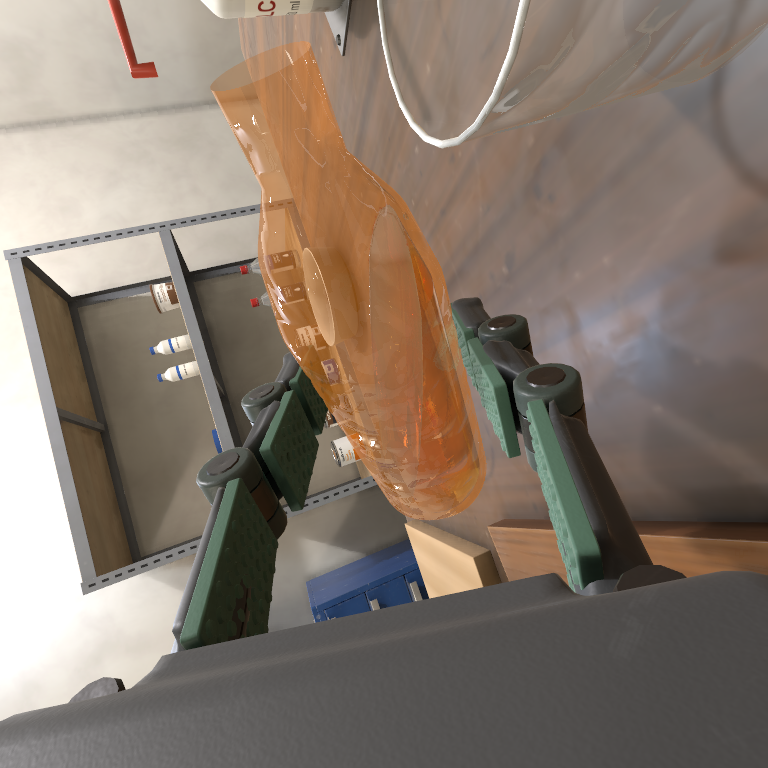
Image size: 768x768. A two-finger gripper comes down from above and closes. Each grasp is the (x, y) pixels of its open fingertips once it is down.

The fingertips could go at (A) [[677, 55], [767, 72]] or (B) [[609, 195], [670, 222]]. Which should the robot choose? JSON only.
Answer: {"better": "A", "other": "misses"}

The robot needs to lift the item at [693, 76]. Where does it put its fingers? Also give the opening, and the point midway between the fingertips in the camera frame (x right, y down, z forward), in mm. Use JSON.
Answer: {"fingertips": [[704, 19], [737, 108]], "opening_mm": 26, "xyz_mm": [91, -87, 121]}

